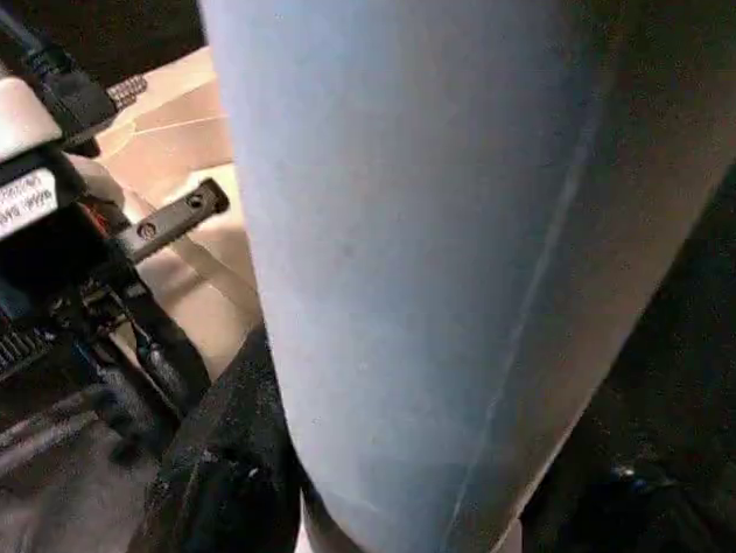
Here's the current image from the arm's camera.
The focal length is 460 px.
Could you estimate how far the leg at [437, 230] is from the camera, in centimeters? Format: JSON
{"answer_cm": 4.3}
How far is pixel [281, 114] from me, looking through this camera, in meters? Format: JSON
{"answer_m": 0.043}
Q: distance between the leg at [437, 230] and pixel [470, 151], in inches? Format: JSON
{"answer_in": 0.3}
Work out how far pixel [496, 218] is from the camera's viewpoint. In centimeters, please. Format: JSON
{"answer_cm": 4.2}
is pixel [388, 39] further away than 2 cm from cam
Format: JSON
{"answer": true}
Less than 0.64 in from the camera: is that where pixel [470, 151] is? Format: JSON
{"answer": false}
